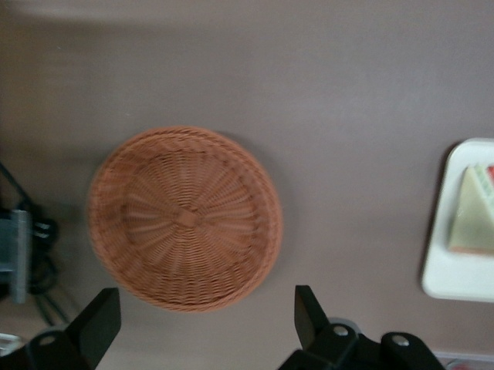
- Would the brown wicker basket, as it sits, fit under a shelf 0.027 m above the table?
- Nope.
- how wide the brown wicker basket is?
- 0.290 m.
